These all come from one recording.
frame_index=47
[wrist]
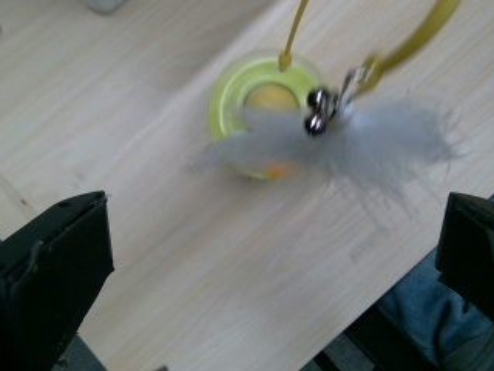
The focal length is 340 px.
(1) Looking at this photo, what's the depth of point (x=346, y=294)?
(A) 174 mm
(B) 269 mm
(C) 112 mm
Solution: B
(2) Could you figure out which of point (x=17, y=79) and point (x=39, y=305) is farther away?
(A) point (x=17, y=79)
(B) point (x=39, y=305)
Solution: A
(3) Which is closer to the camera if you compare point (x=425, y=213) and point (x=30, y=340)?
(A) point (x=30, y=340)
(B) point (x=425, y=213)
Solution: A
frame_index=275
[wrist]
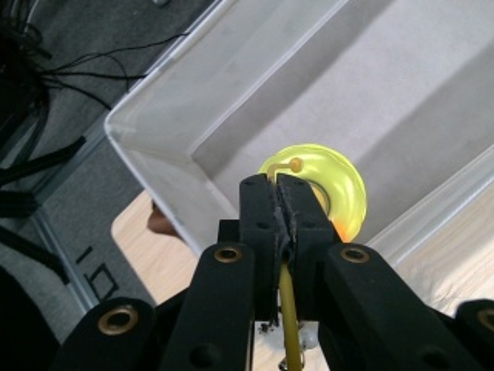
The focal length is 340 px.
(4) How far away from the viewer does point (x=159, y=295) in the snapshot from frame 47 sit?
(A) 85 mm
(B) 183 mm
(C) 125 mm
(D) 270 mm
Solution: D
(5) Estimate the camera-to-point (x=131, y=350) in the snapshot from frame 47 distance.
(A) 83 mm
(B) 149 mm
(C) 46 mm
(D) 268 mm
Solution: D
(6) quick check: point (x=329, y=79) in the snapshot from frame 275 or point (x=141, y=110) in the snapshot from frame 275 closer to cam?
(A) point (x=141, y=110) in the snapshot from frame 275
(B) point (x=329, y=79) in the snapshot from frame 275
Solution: A
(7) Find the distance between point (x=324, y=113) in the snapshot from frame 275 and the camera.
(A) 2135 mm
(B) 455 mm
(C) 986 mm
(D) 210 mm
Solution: B
